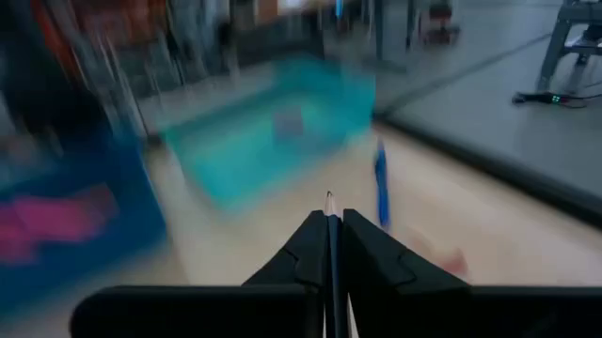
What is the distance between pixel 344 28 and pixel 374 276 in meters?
4.54

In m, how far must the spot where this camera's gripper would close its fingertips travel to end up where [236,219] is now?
0.22

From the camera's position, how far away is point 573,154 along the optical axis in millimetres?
1611

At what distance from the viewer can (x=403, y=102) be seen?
233.9 centimetres

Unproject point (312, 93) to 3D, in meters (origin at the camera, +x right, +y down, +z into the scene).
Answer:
(0.018, -0.132, 0.524)

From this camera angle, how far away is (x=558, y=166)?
1.55m

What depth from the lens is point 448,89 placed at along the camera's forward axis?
2419 millimetres

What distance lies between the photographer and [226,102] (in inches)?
19.26

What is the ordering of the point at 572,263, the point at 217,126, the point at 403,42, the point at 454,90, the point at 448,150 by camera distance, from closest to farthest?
the point at 572,263 → the point at 448,150 → the point at 217,126 → the point at 454,90 → the point at 403,42

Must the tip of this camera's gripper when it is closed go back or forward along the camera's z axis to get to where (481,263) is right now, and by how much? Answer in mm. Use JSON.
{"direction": "forward", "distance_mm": 131}

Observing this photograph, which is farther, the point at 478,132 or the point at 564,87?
the point at 564,87

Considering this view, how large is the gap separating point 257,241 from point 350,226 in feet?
0.69

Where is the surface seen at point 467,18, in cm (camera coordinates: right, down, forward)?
(221.7, -203.3, 403.2)

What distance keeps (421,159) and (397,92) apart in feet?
7.59

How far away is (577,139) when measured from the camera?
1708 millimetres

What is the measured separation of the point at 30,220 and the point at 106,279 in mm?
78

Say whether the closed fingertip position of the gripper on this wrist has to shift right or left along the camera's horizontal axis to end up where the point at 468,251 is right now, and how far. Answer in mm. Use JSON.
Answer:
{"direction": "right", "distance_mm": 127}

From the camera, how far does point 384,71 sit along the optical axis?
9.562 ft

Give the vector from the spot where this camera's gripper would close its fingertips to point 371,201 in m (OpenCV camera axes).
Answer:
(0.060, 0.014, 0.202)

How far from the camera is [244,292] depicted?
34 mm

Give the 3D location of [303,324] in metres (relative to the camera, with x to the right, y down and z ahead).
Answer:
(0.000, 0.018, 0.036)

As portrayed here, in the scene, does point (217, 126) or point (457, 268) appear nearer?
point (457, 268)

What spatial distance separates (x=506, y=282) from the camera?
0.738 ft

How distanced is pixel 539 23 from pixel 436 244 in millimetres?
4417

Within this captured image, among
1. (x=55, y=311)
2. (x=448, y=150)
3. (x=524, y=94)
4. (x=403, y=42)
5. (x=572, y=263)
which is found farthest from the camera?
(x=403, y=42)

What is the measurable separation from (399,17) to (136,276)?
380.1cm

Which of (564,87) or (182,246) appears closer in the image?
(182,246)
